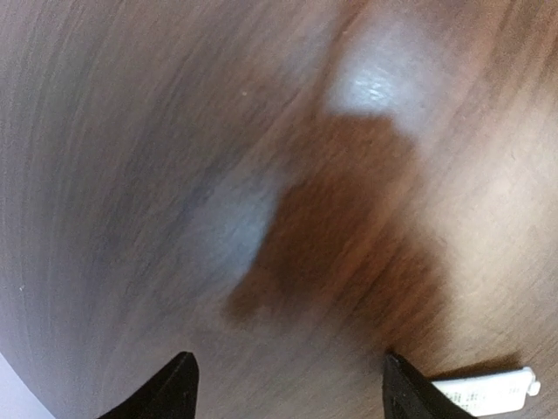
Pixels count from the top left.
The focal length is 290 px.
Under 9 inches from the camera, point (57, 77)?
Yep.
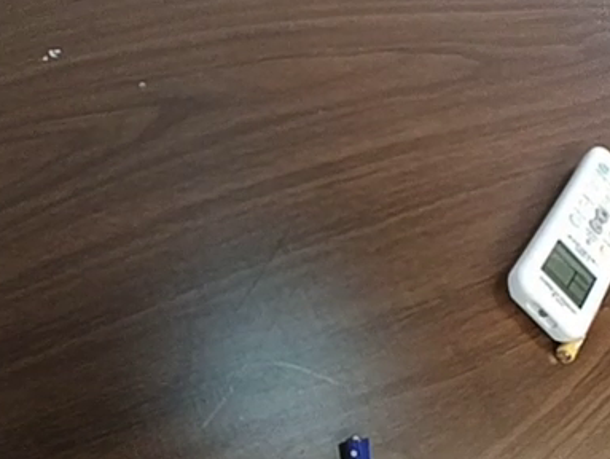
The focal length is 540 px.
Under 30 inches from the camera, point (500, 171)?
Yep.
